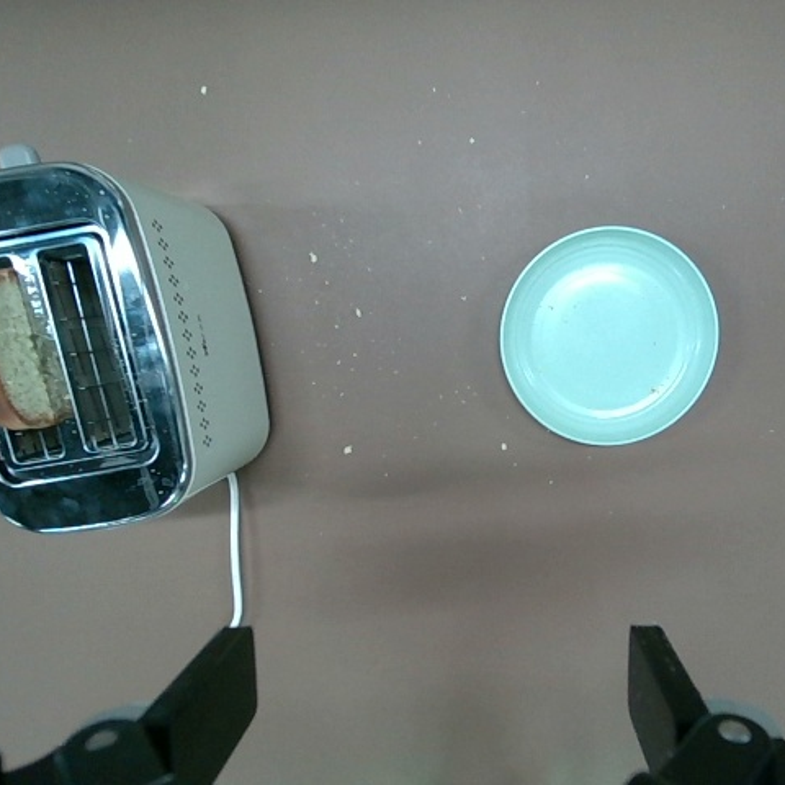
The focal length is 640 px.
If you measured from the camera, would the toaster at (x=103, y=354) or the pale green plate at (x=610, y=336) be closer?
The toaster.
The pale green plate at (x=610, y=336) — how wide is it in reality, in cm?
19.9 centimetres.
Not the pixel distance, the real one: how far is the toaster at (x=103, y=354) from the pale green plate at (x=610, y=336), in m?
0.414 metres.
